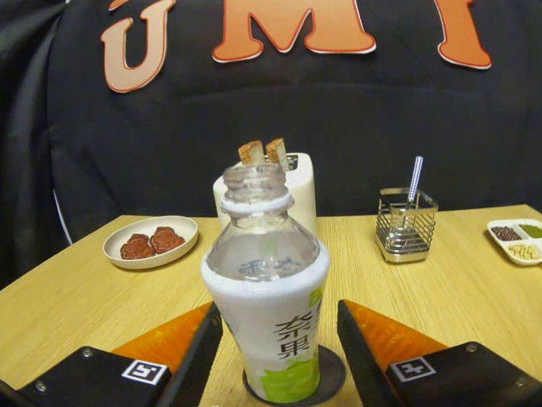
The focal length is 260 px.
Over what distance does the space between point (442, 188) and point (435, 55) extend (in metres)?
0.33

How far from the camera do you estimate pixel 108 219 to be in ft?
2.52

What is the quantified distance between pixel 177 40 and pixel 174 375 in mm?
685

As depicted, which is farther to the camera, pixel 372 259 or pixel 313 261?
pixel 372 259

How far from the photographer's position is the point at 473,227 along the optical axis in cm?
34.3

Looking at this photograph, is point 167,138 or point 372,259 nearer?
point 372,259

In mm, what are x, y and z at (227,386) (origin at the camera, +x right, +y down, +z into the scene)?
(-40, 183, 171)

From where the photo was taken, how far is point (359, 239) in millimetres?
369

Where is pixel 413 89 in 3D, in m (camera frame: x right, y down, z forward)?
(0.276, -0.254, 0.407)

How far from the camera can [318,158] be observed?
1.677ft

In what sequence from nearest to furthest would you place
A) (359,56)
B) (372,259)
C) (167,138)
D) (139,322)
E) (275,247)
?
1. (275,247)
2. (139,322)
3. (372,259)
4. (359,56)
5. (167,138)

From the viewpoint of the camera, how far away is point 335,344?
0.21 metres

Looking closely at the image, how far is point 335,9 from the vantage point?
37.3 cm

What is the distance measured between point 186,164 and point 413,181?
1.613ft

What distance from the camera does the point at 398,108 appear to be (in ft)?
1.41

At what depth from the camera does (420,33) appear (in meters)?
0.35

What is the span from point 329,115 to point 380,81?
131mm

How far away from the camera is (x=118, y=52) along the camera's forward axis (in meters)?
0.53

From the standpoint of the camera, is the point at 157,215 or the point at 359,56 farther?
the point at 157,215

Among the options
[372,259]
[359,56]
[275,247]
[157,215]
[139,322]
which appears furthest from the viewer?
[157,215]

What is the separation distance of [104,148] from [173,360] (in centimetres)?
78.1

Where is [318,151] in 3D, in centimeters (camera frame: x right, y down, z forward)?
(9.5, -11.8, 50.6)

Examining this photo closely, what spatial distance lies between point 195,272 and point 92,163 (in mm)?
640
